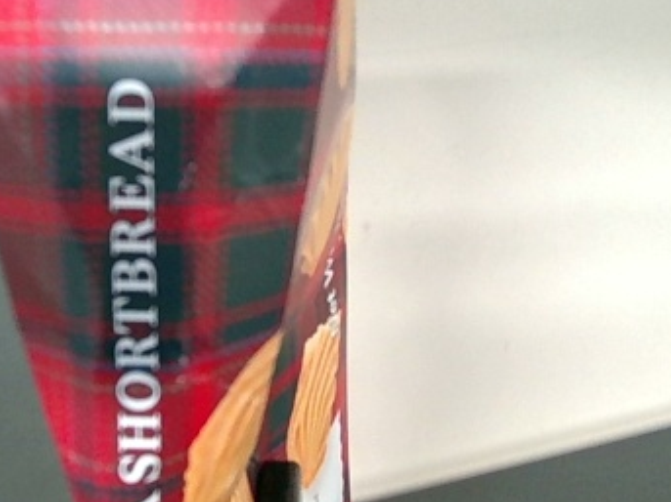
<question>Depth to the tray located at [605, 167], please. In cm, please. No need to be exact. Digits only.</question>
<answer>42</answer>
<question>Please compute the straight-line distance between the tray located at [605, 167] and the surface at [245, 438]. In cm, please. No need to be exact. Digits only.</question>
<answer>37</answer>
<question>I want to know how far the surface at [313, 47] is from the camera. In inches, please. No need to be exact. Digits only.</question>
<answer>3</answer>
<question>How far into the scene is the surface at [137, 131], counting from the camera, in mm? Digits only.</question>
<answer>70</answer>
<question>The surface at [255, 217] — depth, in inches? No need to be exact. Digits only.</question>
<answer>3</answer>
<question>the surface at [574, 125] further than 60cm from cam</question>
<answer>no</answer>
